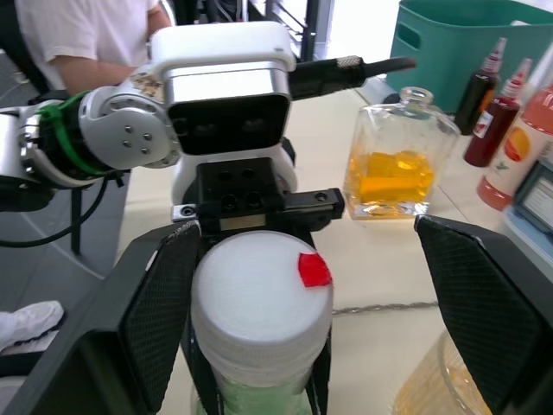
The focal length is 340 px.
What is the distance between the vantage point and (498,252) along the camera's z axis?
0.070 metres

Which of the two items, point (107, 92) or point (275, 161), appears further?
point (107, 92)

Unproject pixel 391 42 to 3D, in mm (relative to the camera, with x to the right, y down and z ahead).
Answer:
(208, -291, 601)

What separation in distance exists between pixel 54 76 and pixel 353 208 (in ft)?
2.731

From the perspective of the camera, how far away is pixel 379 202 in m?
0.382

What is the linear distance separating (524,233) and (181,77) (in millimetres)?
380

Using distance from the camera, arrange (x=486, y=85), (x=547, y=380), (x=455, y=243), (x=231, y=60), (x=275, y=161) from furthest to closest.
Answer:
1. (x=486, y=85)
2. (x=275, y=161)
3. (x=231, y=60)
4. (x=455, y=243)
5. (x=547, y=380)

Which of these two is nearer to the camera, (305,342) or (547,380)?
(547,380)

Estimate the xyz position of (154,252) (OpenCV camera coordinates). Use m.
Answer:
(-0.027, 0.011, 0.075)

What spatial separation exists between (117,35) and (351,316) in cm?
92.0

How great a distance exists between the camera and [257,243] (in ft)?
0.322

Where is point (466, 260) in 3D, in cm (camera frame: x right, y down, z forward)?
(4.3, 1.3, 7.6)

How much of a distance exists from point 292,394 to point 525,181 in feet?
1.219

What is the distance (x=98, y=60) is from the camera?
843mm

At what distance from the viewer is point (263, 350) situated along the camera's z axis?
0.079m

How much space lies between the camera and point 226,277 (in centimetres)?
9.0

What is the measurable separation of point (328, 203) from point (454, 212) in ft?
1.093

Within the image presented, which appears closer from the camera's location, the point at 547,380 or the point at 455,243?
the point at 547,380

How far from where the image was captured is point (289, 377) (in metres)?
0.093

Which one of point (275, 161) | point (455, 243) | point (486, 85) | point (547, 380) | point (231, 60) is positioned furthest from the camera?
point (486, 85)

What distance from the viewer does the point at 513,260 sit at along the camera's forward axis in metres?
0.067

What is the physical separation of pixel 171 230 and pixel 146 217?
11.77 inches

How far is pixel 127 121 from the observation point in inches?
8.03
